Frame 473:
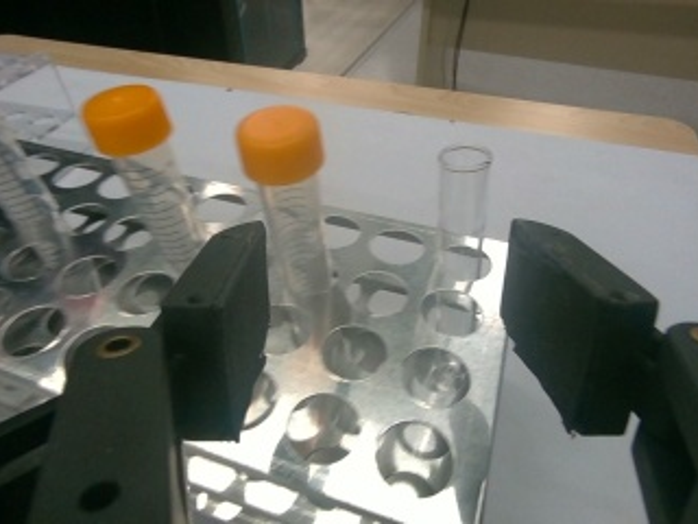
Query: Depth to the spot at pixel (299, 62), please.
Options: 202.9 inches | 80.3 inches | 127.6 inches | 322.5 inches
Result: 80.3 inches
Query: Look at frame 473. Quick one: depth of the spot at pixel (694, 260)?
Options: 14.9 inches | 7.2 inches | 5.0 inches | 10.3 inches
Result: 10.3 inches
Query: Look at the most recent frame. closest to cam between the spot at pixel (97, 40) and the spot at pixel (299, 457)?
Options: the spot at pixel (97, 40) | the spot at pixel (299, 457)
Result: the spot at pixel (299, 457)
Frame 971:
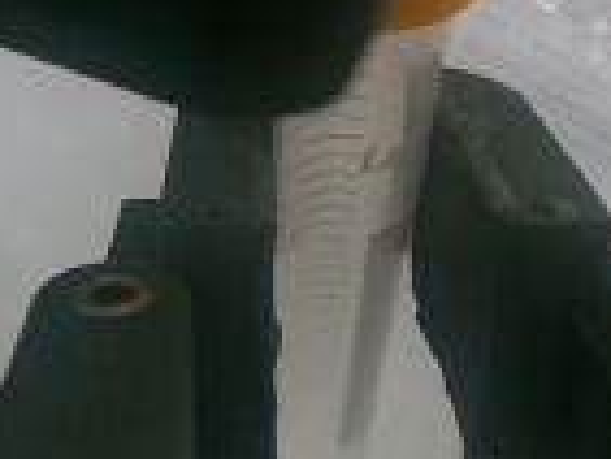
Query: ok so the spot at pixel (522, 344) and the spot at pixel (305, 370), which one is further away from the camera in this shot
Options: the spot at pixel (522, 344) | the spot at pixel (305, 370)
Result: the spot at pixel (305, 370)
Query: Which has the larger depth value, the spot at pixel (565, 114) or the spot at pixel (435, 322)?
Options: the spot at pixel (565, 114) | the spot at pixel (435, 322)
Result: the spot at pixel (565, 114)
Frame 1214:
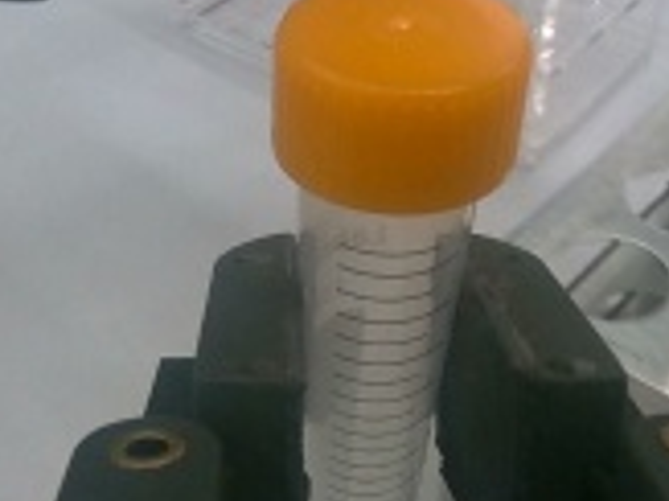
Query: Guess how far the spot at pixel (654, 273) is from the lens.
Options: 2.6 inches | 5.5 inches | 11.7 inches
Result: 5.5 inches
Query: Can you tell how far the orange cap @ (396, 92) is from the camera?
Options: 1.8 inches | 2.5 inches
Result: 2.5 inches
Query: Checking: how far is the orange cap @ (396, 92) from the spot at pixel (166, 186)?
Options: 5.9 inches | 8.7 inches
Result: 8.7 inches
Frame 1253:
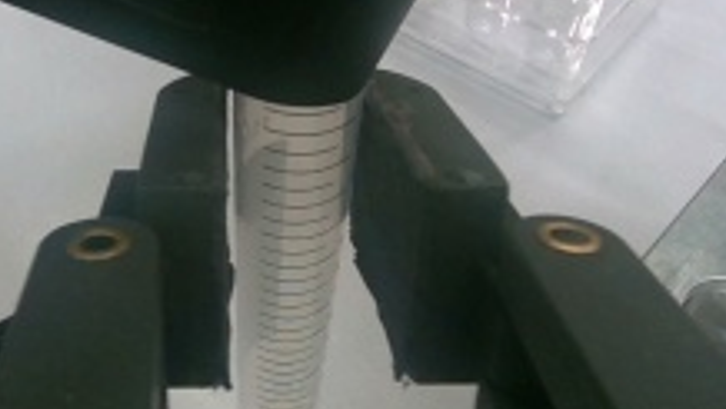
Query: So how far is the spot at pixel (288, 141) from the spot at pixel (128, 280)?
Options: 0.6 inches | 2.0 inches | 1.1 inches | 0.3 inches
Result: 1.1 inches
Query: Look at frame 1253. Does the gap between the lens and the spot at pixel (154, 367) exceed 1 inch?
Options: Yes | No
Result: Yes
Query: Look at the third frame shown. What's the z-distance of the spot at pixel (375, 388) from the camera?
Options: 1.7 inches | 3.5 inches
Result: 3.5 inches
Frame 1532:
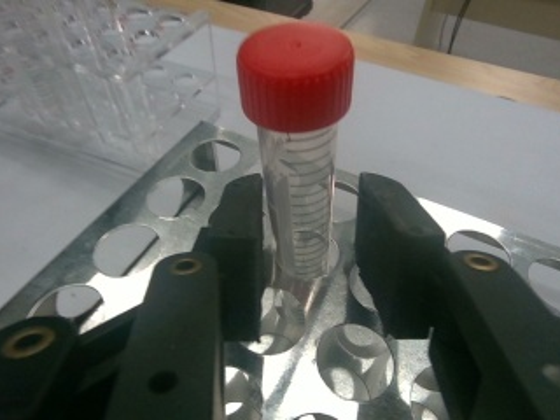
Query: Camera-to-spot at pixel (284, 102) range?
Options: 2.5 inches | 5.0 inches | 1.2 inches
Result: 2.5 inches
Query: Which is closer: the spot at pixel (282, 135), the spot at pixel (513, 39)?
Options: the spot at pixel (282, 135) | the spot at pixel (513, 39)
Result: the spot at pixel (282, 135)
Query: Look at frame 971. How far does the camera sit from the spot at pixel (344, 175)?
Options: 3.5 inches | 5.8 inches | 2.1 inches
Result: 3.5 inches
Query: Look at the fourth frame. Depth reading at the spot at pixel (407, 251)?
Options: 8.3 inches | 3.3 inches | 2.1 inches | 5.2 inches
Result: 3.3 inches
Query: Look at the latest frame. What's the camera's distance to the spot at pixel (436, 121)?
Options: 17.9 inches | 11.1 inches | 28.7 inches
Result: 11.1 inches
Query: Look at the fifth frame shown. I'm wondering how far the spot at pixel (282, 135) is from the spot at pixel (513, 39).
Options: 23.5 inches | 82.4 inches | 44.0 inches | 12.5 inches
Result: 82.4 inches
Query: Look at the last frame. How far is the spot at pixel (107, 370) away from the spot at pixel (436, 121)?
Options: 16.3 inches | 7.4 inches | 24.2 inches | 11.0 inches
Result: 11.0 inches
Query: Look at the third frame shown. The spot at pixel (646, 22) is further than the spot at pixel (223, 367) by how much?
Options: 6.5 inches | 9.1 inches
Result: 9.1 inches
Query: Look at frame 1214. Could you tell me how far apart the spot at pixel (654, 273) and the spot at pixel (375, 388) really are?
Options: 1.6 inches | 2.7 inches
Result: 2.7 inches
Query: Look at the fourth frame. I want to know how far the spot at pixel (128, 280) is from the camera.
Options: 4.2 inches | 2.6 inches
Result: 2.6 inches
